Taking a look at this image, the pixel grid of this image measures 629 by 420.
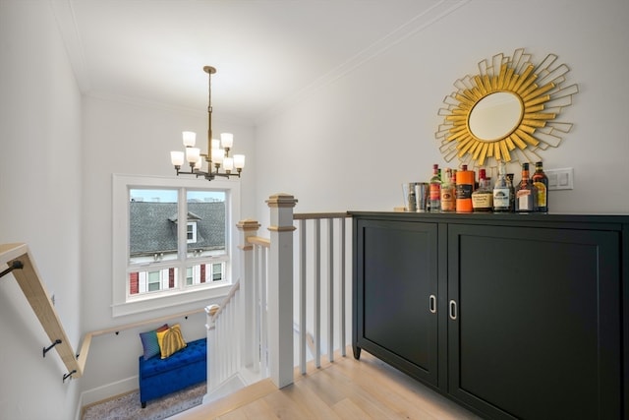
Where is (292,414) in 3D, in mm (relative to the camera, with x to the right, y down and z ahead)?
(-112, 1036, 1392)

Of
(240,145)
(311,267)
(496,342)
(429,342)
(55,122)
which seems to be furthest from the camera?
(240,145)

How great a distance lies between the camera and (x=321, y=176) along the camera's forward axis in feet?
10.4

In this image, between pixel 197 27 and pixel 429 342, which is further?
pixel 197 27

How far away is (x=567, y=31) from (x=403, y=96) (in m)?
1.01

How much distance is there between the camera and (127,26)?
2.19m

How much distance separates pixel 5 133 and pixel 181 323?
349cm

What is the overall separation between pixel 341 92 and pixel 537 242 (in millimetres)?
2279

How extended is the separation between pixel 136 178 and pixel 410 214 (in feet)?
12.2

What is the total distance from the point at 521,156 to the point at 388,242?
35.8 inches

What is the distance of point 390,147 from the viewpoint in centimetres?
236

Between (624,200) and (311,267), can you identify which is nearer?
(624,200)

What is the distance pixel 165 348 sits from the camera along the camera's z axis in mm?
3734

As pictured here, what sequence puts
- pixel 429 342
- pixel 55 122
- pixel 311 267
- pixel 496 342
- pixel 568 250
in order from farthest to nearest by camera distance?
pixel 311 267
pixel 55 122
pixel 429 342
pixel 496 342
pixel 568 250

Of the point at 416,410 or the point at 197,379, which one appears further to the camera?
the point at 197,379

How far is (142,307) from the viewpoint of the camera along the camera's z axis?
3805mm

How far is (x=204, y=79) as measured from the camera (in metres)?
3.10

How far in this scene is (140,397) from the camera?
3.50 m

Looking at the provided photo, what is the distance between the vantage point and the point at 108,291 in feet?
11.8

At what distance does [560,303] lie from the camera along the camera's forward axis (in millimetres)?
1057

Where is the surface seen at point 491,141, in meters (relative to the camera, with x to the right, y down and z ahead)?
(1.10, -0.43, 1.70)

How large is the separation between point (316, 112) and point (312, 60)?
0.62 m

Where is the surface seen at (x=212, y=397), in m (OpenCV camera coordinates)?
(-0.92, 1.70, 2.49)
